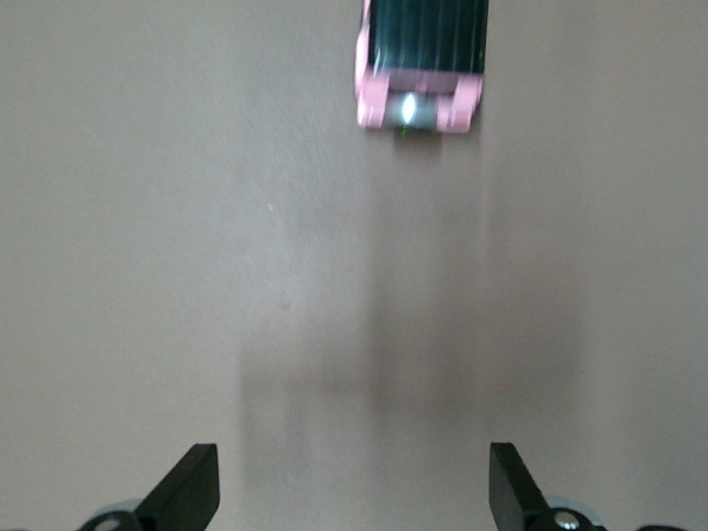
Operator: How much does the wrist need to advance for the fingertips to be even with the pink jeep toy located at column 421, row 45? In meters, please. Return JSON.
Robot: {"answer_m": 0.026}
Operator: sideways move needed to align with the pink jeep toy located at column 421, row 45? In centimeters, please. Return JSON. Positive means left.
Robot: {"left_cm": -2.5}
